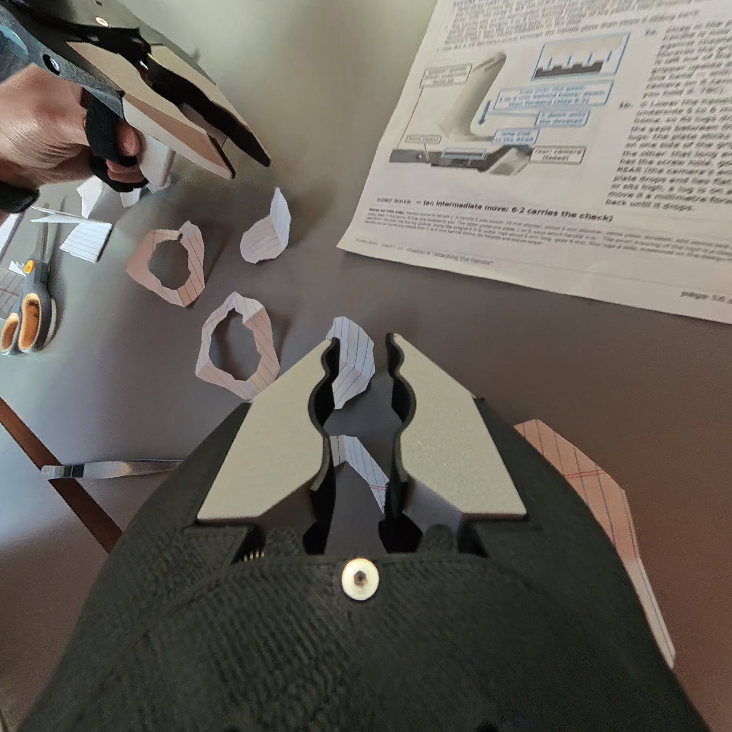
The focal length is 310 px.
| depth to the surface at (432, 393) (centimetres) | 9.7 |
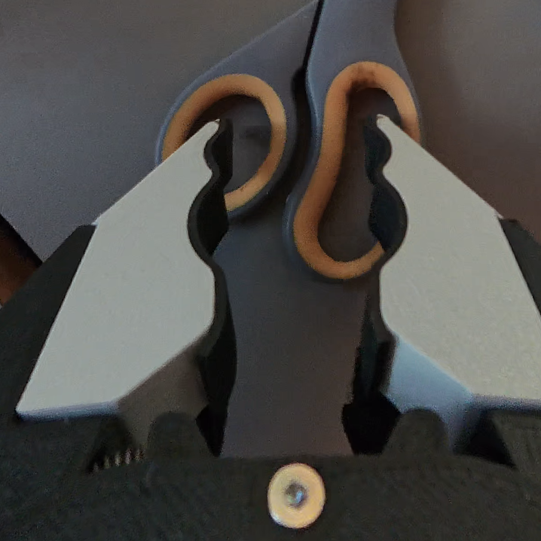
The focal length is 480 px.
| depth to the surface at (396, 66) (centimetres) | 13.4 |
